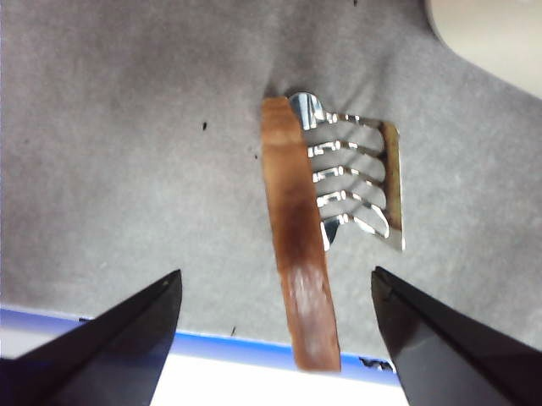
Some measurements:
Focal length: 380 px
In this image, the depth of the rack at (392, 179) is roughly 239 mm.
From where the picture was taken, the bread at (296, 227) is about 133 mm away.
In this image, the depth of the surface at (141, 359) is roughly 100 mm.
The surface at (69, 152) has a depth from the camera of 234 mm.
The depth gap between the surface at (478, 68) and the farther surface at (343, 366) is 65 mm.
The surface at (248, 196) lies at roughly 269 mm from the camera.
